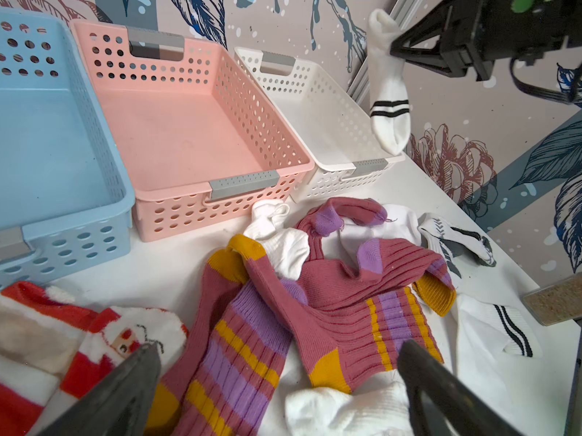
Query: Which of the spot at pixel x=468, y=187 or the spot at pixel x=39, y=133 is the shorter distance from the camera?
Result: the spot at pixel x=39, y=133
